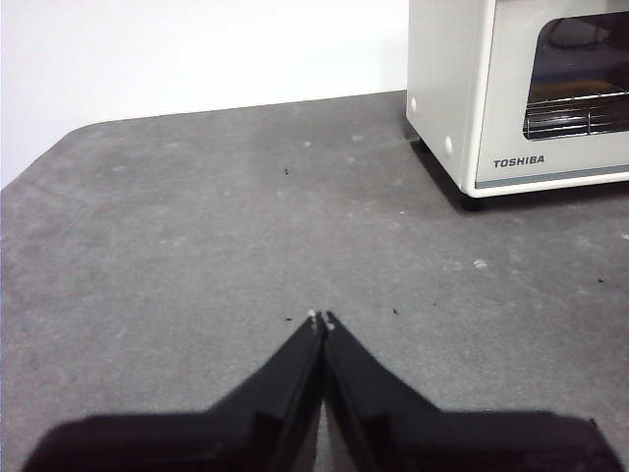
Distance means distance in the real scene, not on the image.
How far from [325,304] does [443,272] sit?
0.093m

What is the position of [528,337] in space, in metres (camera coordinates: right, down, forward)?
(0.127, 0.062, 0.276)

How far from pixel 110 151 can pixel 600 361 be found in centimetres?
60.5

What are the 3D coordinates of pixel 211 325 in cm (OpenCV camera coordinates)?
(-7.6, 6.2, 30.9)

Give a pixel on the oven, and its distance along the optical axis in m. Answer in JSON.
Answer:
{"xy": [521, 93], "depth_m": 0.332}

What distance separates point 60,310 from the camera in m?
0.337

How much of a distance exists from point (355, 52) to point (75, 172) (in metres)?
0.446

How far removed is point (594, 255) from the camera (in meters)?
0.338

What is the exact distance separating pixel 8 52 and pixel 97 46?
133 millimetres

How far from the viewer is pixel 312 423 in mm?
104

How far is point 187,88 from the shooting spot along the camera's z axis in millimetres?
718

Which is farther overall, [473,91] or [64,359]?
[473,91]

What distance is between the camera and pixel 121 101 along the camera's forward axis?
2.359 feet

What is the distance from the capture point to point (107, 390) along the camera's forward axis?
0.270m

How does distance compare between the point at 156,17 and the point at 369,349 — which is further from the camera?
the point at 156,17

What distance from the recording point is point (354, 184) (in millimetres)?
473

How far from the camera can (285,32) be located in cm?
68.7

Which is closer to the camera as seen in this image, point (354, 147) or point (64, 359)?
point (64, 359)
